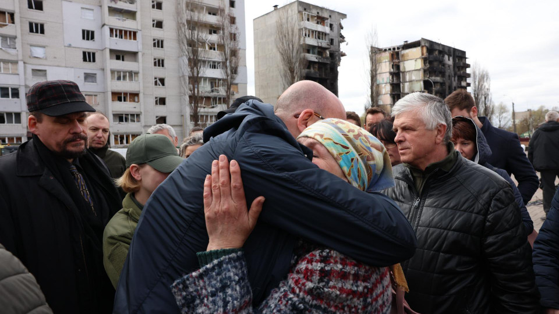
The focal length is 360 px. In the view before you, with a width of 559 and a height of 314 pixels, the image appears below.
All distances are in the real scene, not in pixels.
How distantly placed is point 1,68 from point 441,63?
74939 millimetres

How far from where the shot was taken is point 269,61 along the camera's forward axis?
57.1 m

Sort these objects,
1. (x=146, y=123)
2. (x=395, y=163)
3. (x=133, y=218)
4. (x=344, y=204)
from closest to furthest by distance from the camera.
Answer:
(x=344, y=204), (x=133, y=218), (x=395, y=163), (x=146, y=123)

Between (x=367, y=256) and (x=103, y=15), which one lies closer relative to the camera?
(x=367, y=256)

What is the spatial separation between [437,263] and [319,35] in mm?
57276

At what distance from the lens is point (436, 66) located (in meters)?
74.8

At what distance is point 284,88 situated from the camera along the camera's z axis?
1859 inches

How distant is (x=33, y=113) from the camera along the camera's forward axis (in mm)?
2775

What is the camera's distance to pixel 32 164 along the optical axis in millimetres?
2605

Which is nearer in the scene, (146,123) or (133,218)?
(133,218)

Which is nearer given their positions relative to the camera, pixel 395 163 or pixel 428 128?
pixel 428 128

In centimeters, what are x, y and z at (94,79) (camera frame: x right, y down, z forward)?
(-1984, -834, 3916)

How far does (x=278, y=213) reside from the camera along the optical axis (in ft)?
4.14

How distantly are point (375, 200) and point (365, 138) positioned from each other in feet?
0.94

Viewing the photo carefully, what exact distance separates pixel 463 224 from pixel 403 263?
20.2 inches

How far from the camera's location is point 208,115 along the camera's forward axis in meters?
44.4

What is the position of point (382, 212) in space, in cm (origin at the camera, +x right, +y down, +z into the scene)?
(35, 19, 125)

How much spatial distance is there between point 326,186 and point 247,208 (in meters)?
0.30

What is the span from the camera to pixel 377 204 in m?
1.26

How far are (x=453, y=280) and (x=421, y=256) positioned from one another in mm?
230

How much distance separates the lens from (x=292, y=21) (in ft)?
175

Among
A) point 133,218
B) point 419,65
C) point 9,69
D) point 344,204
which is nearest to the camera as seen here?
point 344,204

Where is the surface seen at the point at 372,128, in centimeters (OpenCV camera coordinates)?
(114, -35, 447)
